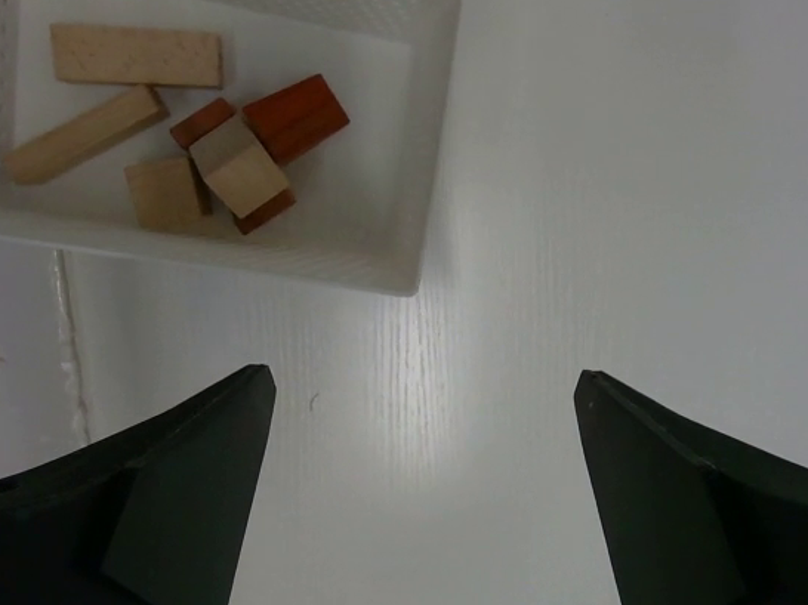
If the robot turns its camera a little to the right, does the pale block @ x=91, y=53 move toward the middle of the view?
no
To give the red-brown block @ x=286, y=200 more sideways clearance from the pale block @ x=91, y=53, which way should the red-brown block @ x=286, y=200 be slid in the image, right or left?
right
